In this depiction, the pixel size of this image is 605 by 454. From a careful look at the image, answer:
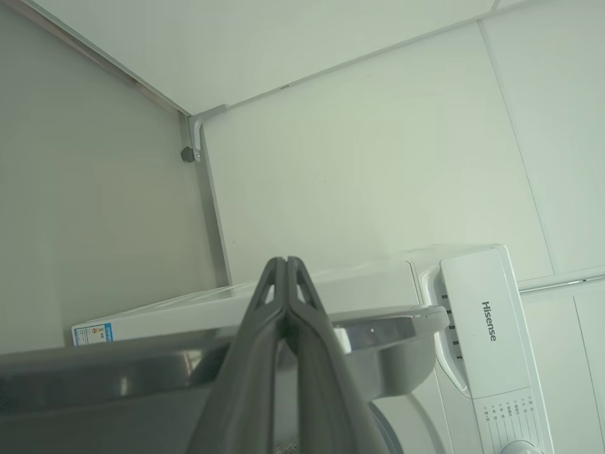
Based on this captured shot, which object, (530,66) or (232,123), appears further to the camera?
(232,123)

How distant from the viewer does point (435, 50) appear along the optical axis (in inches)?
40.35

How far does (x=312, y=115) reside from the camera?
44.63 inches

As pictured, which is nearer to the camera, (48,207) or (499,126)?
(48,207)

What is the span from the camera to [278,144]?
1.164 meters

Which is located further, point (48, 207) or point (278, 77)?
point (278, 77)

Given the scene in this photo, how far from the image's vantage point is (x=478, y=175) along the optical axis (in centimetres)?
97.0

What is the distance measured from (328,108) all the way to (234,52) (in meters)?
0.373

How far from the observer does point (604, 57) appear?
88.8 cm

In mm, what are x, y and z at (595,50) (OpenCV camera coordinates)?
(860, -518, 895)

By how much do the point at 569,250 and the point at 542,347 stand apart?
285 mm

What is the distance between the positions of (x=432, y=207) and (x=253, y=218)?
623 millimetres

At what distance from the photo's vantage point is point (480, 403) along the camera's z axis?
41.5 centimetres

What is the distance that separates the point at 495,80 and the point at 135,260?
4.001 ft

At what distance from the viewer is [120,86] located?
0.947 m

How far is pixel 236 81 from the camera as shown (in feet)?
3.548

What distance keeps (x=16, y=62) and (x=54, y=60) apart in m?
0.118

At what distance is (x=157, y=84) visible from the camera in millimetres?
1004

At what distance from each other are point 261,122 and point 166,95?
36.3 centimetres

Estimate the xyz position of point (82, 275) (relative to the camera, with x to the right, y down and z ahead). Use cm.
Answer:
(-51.5, 11.4, 68.2)

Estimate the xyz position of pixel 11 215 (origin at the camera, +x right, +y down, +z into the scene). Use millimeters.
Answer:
(-573, -21, 556)
